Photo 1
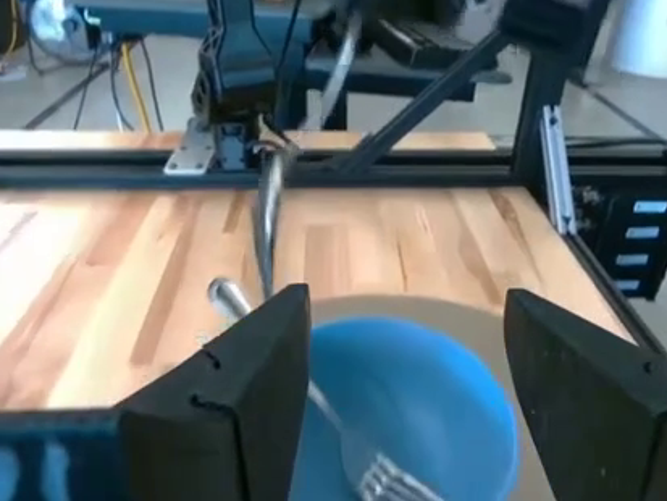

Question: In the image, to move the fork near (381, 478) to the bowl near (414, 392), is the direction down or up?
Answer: up

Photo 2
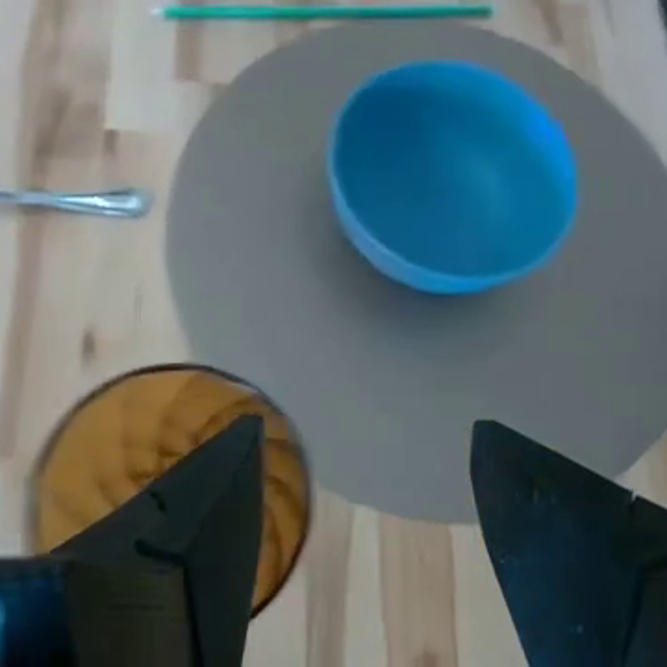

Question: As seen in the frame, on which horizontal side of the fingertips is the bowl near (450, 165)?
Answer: right

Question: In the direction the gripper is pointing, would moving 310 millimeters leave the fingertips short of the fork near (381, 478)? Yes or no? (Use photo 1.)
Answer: No

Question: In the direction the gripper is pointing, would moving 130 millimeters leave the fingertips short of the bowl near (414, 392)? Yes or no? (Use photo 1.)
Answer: Yes

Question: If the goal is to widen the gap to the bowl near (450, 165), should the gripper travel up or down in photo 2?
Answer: down

